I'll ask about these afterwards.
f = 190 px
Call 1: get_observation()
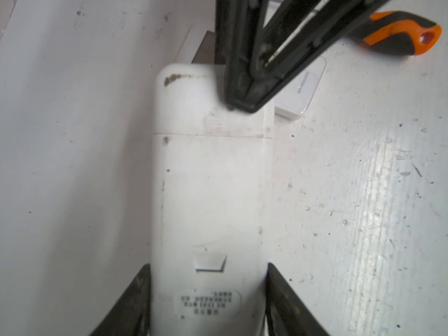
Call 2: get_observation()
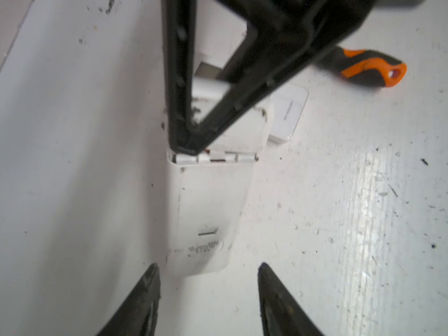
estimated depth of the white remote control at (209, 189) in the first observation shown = 8.2 cm
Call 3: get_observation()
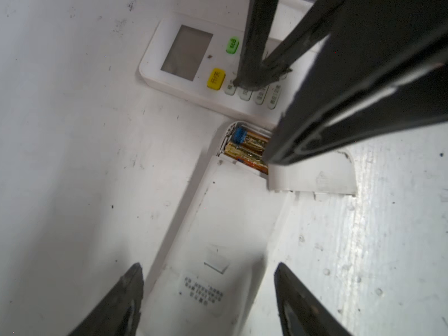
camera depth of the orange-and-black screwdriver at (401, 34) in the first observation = 16.1 cm
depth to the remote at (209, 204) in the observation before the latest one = 11.4 cm
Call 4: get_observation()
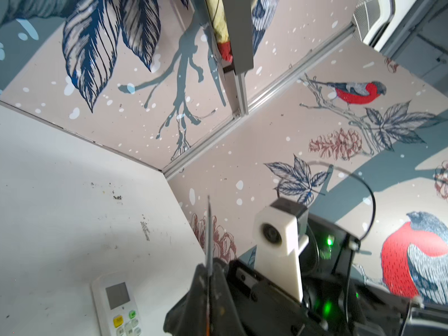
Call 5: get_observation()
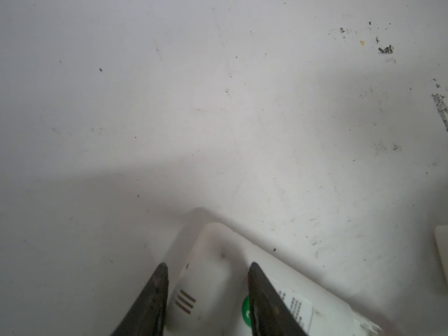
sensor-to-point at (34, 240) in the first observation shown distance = 18.6 cm
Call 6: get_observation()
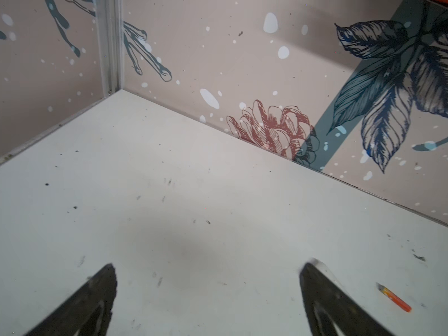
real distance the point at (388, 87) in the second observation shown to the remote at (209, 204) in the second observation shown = 19.5 cm
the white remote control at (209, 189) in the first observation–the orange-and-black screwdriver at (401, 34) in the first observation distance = 19.8 cm
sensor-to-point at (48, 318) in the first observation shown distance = 17.3 cm
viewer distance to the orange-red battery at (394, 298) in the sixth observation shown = 34.7 cm
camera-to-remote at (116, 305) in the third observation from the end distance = 23.6 cm
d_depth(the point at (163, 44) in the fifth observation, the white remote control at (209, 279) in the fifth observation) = 3.6 cm
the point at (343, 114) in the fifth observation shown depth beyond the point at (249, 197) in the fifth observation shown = 4.9 cm
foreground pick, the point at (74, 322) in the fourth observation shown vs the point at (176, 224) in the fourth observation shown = the point at (74, 322) in the fourth observation shown
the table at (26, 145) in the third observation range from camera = 13.6 cm
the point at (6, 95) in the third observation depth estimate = 14.3 cm
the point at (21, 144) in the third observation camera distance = 13.6 cm
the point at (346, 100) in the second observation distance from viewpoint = 19.5 cm
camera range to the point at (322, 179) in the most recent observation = 51.6 cm
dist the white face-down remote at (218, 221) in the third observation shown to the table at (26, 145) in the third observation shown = 16.3 cm
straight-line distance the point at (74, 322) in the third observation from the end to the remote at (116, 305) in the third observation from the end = 4.8 cm
